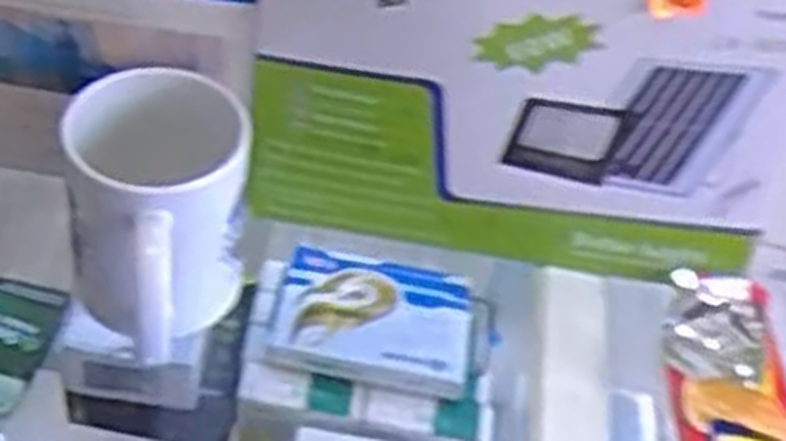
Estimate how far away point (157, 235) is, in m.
0.512
